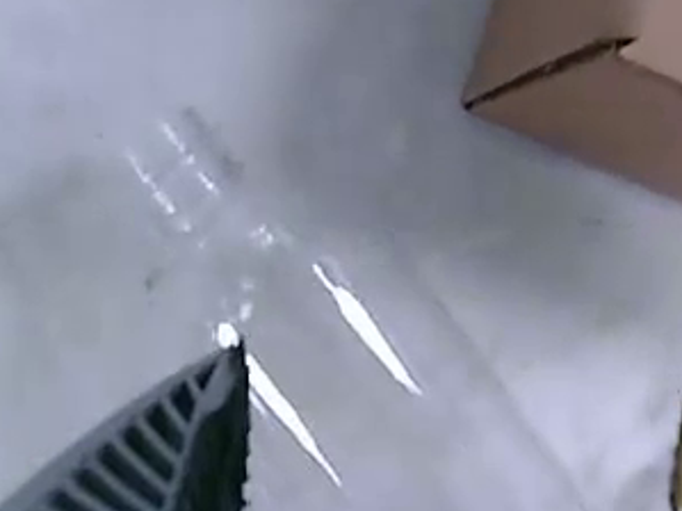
Of the spot at (642, 71) and the spot at (325, 439), the more remote from the camera is the spot at (325, 439).
The spot at (607, 375) sits 195 millimetres from the camera.
The distance between the lens and the spot at (283, 197) is 179 millimetres.
The camera sees the spot at (236, 135) at a depth of 177 millimetres.
The segment joining the spot at (261, 140) and the spot at (607, 375) has a length of 78 millimetres.
In camera coordinates, the spot at (261, 140) has a depth of 178 millimetres.
